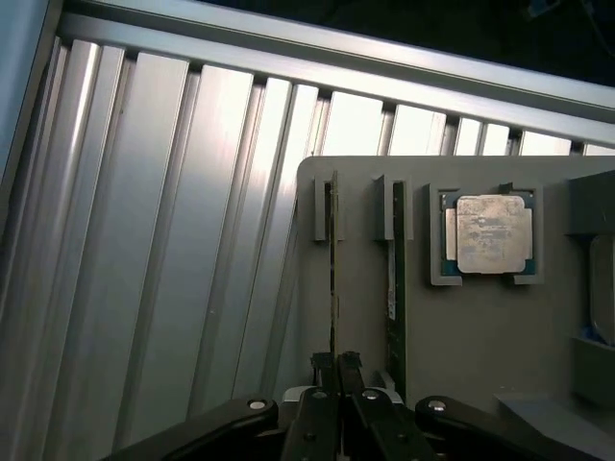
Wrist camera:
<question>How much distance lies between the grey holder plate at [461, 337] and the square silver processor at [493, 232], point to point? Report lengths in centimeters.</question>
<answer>6.4 centimeters or so.</answer>
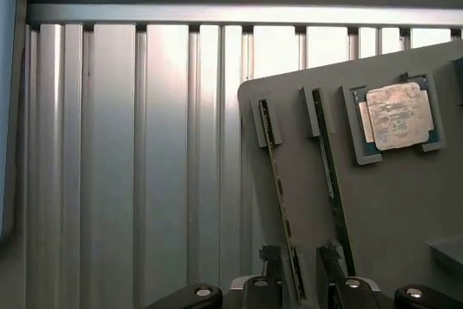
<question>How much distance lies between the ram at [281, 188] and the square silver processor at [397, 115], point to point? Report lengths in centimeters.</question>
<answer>9.6 centimeters or so.</answer>
